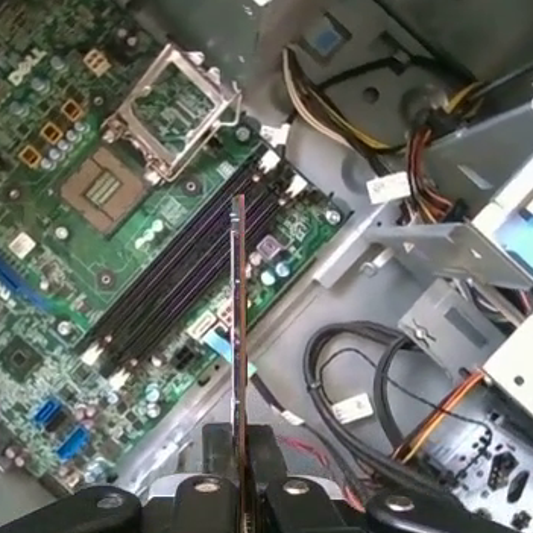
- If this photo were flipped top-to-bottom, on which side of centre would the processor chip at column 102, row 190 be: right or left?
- left
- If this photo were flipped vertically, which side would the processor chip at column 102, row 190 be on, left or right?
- left
